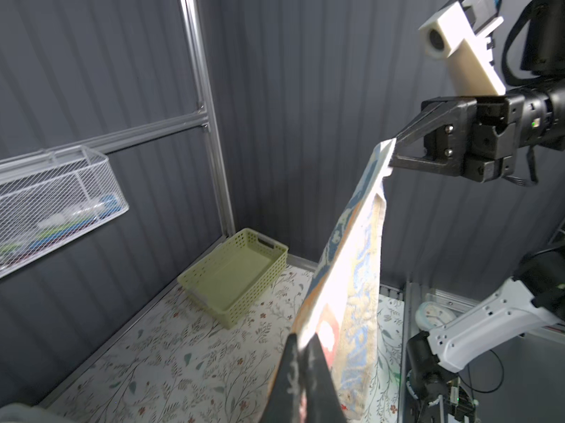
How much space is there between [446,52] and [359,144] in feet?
1.472

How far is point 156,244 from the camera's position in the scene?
30.42 inches

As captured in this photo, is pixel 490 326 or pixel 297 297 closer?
pixel 490 326

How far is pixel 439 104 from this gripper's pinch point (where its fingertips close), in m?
0.250

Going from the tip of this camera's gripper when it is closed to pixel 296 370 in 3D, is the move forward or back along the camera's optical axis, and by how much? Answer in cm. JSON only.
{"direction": "back", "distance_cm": 2.0}

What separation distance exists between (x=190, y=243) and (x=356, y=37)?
0.787 m

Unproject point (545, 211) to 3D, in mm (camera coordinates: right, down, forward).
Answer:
(613, 0, 505)

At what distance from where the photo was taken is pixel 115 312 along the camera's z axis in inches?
27.63

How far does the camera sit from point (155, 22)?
2.065 ft

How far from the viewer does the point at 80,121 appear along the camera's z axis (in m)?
0.538

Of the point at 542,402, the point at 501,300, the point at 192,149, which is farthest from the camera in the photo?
the point at 192,149

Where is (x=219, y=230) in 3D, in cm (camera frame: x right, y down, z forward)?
(-26.2, 7.7, 103.4)

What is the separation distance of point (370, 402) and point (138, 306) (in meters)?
0.688

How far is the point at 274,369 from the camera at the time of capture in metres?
0.581

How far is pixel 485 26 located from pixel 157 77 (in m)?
0.717

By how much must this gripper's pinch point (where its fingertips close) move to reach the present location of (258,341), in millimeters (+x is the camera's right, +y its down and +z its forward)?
(-69, 274, 549)

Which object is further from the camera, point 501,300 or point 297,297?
point 297,297

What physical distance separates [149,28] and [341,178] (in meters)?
0.613

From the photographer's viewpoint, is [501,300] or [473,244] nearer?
[501,300]

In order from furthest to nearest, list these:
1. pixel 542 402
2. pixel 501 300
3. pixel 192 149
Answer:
pixel 192 149, pixel 542 402, pixel 501 300

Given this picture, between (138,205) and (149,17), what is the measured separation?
444 mm

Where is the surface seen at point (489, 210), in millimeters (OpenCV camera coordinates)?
(524, -1, 560)

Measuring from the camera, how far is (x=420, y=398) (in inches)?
19.32

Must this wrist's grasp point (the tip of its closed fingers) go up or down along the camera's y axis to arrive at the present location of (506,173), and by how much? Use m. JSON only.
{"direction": "up", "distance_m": 0.083}

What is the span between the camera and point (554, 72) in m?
0.197

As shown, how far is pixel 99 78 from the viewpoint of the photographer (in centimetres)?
55.1

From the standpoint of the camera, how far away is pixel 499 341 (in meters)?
0.372
